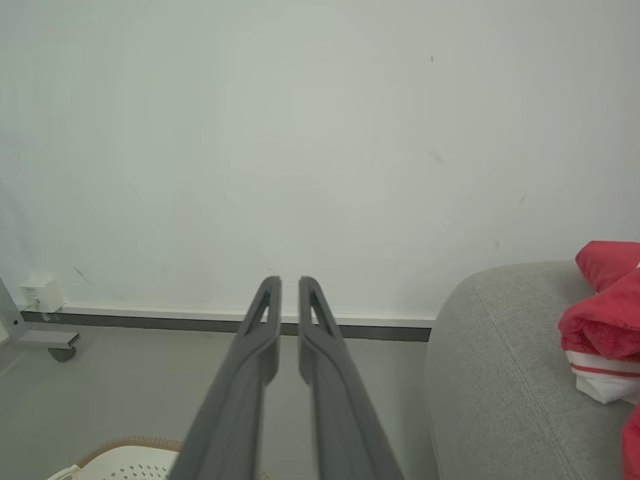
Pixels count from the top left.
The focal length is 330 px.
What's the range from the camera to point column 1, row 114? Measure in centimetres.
67.8 cm
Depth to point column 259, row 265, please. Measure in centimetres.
76.5 cm
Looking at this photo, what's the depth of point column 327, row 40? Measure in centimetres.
57.0 cm
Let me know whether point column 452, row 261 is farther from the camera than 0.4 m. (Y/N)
Y
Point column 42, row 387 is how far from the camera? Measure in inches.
27.3 in
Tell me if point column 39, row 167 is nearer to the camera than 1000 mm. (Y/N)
Y
